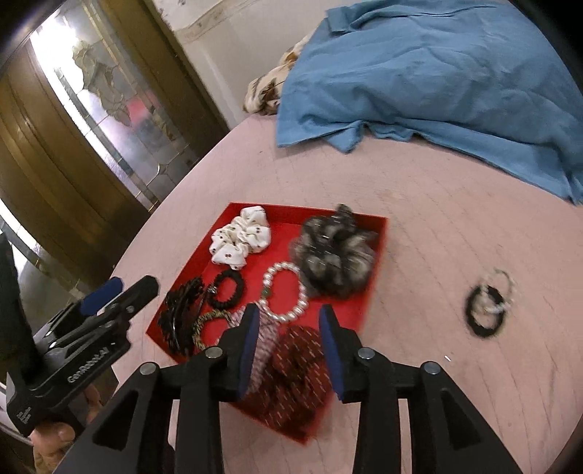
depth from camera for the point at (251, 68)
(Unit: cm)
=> 73.5
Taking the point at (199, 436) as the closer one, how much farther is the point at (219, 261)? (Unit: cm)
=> 24.1
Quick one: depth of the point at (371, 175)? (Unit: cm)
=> 32.8
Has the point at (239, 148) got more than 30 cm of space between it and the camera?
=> yes
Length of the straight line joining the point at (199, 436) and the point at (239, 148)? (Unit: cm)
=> 61.7
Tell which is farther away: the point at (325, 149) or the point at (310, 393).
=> point at (325, 149)
